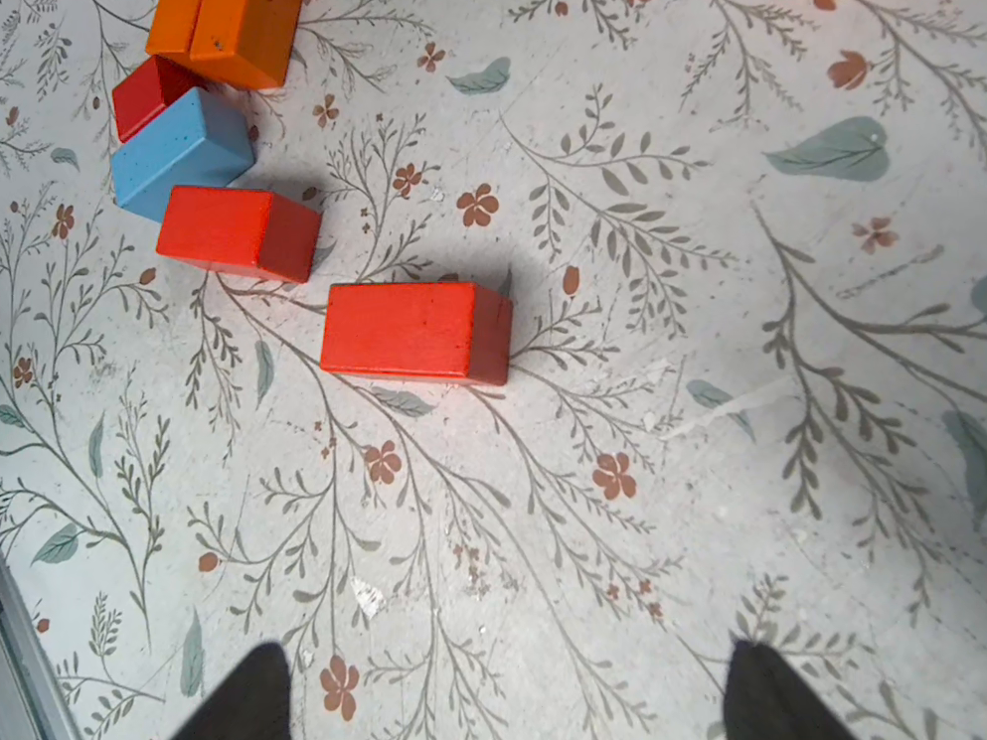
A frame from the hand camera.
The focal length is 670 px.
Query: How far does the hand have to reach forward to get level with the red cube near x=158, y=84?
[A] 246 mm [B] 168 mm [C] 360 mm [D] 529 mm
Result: [A] 246 mm
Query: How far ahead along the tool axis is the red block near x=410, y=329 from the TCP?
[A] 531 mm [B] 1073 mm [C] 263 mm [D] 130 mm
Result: [D] 130 mm
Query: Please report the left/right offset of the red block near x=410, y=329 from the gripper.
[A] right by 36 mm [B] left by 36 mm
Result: [B] left by 36 mm
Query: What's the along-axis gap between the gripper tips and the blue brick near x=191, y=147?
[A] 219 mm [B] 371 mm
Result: [A] 219 mm
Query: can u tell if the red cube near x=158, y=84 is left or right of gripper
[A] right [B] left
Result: [B] left
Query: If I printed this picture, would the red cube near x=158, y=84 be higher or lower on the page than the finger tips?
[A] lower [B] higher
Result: [B] higher
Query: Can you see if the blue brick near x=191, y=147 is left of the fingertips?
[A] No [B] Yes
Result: [B] Yes
